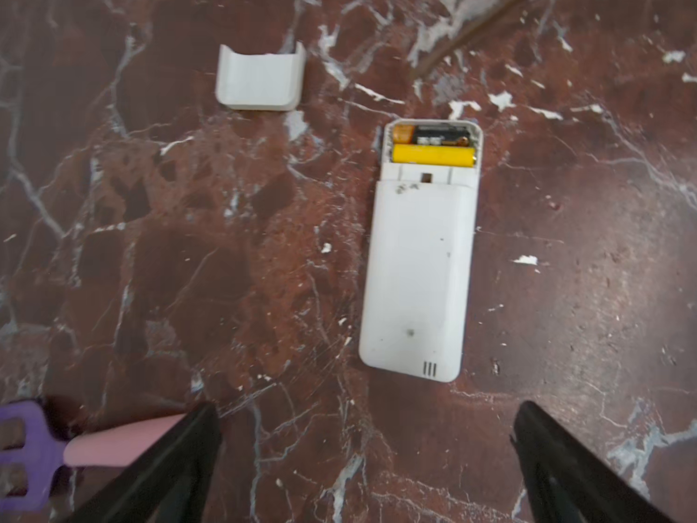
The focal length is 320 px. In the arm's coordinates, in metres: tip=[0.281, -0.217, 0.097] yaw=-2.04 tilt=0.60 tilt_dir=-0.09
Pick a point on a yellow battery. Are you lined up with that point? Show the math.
Yellow battery: at (405, 153)
Spot straight below the gripper: (399, 358)
Offset right in the image ≈ 0.004 m
Offset up in the image ≈ 0.102 m
Image right, in the arm's axes = (cos(yaw), sin(yaw)) = (cos(-2.04), sin(-2.04)) = (-0.452, -0.892)
Image up, in the arm's axes = (-sin(yaw), cos(yaw)) = (0.892, -0.452)
Move = offset right * image right + offset up * image up = 0.004 * (-0.452, -0.892) + 0.102 * (0.892, -0.452) = (0.089, -0.050) m
Goal = tip + move = (0.281, -0.217) + (0.089, -0.050) = (0.370, -0.267) m
Length of the move = sqrt(0.089^2 + (-0.050)^2) = 0.102 m
Lined up (within 0.02 m)? 0.102 >= 0.02, so no
